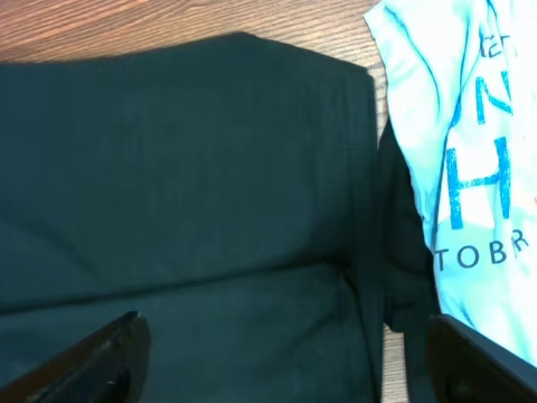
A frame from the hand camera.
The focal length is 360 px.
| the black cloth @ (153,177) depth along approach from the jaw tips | 225 mm |
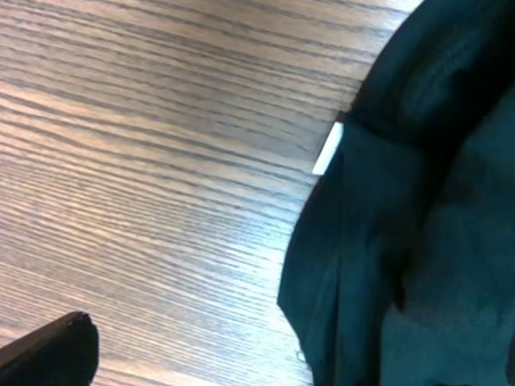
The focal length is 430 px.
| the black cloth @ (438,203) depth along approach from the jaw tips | 94 mm |
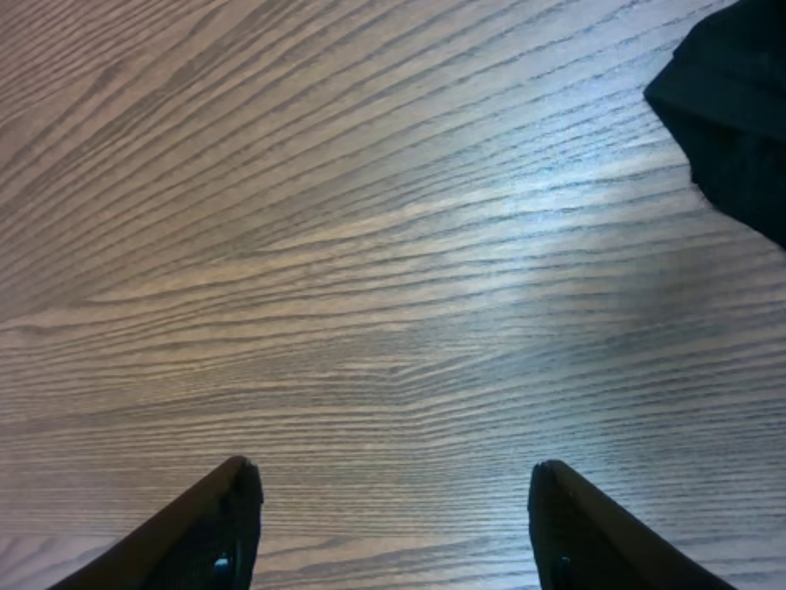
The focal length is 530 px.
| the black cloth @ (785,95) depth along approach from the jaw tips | 106 mm |
